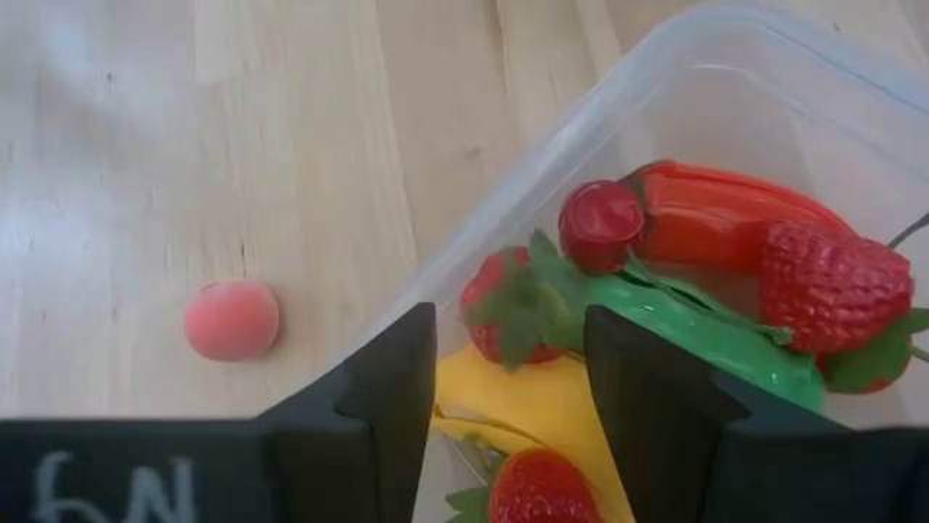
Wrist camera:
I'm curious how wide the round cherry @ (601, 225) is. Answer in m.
Just about 0.022 metres.
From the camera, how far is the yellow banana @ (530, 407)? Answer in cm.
The camera is 12.8 centimetres from the yellow banana @ (530, 407).
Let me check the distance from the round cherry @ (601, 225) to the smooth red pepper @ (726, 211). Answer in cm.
I'd say 3.6 centimetres.
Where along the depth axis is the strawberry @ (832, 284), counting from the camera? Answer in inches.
The camera is 4.4 inches from the strawberry @ (832, 284).
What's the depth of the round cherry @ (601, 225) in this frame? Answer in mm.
It's 129 millimetres away.
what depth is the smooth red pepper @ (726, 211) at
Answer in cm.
13.1 centimetres from the camera.
